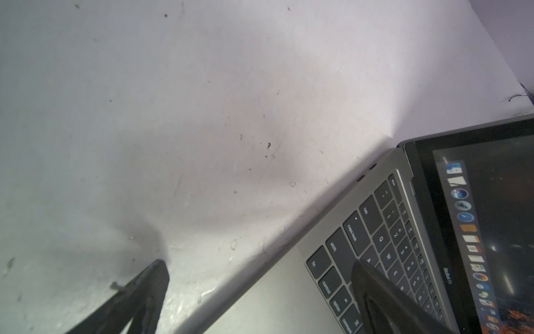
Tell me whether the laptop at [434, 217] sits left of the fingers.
Nope
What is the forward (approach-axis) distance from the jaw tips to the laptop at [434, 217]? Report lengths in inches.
Approximately 2.7 in
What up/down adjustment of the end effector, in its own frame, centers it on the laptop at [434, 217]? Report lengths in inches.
Down 1.1 in
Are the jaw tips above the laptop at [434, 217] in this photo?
Nope
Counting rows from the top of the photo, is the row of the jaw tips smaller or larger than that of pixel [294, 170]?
Larger
